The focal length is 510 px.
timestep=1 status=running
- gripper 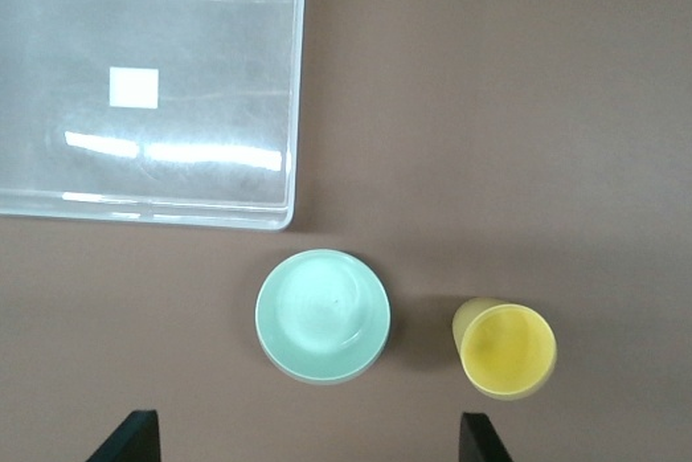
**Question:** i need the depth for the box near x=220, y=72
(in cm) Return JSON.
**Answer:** {"estimate_cm": 47.3}

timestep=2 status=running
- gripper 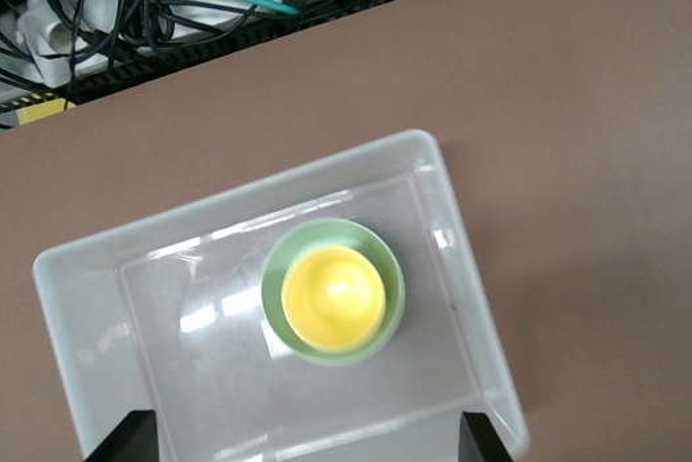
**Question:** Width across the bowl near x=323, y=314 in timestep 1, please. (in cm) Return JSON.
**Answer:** {"estimate_cm": 12.6}

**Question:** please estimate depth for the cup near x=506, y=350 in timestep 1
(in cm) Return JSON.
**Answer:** {"estimate_cm": 48.0}

